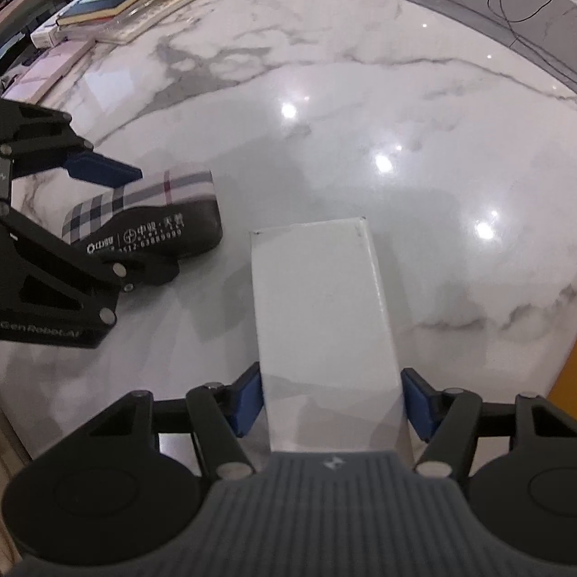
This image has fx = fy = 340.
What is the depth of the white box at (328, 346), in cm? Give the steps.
Real size ≈ 5.1 cm
Endpoints: (259, 355), (393, 338)
Apparent size = √((393 − 259)² + (355 − 338)²) = 135 px
Distance from the camera = focal length × real size / apparent size = 340 × 5.1 / 135 = 12.8 cm
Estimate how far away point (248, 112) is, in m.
0.219
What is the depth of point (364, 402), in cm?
11.9
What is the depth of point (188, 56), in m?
0.244
